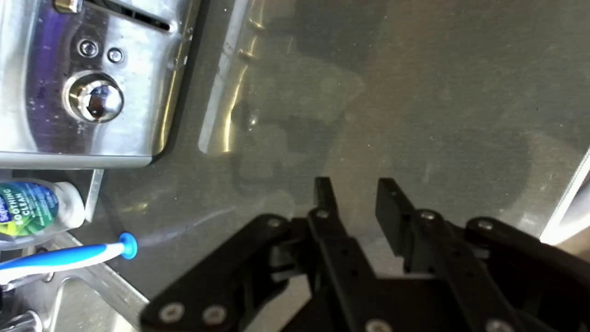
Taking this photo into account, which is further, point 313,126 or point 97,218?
point 97,218

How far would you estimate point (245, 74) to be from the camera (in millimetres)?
307

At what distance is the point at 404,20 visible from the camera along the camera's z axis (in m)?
0.242

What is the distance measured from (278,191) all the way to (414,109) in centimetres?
13.1

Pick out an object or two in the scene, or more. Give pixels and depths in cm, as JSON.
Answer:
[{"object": "knob", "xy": [94, 97], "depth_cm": 24.1}, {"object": "counter", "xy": [438, 92], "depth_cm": 23.5}, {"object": "toaster", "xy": [138, 87], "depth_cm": 28.0}]

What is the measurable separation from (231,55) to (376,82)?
0.140m

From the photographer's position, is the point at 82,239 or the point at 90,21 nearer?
the point at 90,21

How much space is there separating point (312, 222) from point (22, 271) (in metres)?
0.292

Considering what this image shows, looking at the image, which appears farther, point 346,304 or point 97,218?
point 97,218

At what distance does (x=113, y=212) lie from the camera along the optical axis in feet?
1.331

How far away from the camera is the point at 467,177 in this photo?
9.01 inches

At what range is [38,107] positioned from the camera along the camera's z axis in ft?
0.753

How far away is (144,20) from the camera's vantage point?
26.8cm

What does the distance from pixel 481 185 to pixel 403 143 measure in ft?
0.191

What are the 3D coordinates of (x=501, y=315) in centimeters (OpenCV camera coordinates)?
(4.4, 3.2, 7.3)

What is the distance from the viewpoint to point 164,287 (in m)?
0.373

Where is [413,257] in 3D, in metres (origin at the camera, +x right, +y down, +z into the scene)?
(0.044, 0.034, 0.127)

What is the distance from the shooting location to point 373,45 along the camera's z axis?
9.98 inches
